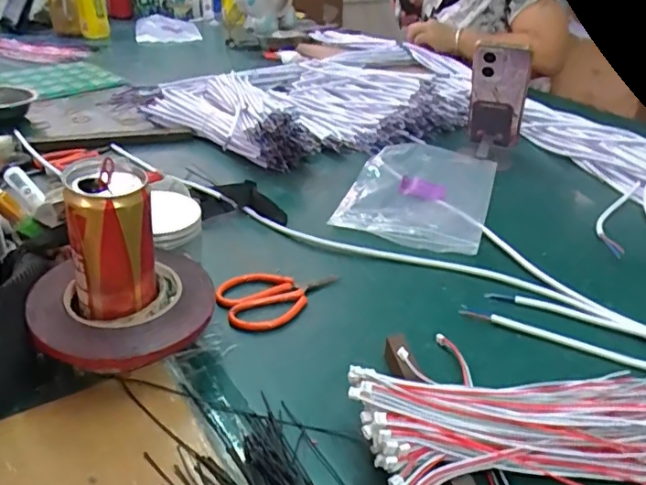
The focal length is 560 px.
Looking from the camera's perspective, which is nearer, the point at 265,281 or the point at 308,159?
the point at 265,281

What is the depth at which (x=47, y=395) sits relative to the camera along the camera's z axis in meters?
0.411

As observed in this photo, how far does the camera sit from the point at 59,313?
1.338 feet

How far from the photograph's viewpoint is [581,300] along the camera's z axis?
53.2cm

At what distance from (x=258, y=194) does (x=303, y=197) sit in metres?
0.075

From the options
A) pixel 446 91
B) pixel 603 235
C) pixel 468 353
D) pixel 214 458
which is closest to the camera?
pixel 214 458

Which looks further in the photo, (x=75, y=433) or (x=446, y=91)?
(x=446, y=91)

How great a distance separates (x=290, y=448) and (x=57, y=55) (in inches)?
44.96

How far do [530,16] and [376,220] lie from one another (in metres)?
0.880

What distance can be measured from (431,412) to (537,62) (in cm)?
113.2

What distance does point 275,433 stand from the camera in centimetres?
38.7

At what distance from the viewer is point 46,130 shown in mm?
867

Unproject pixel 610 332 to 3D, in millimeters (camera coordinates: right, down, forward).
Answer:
(254, 79, 495)

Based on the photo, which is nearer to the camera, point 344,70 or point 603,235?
point 603,235

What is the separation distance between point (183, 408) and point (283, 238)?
0.263 meters

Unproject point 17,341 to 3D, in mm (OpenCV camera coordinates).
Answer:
(-216, 70, 398)

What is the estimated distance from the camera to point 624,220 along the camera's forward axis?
2.236ft

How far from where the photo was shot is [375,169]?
0.745 m

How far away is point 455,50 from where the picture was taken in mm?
1328

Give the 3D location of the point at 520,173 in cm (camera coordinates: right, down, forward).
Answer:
(28.0, -9.8, 79.8)

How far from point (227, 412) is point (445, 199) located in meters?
0.405

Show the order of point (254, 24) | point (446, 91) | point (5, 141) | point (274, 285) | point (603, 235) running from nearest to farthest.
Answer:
point (274, 285), point (603, 235), point (5, 141), point (446, 91), point (254, 24)

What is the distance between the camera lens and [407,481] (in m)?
0.327
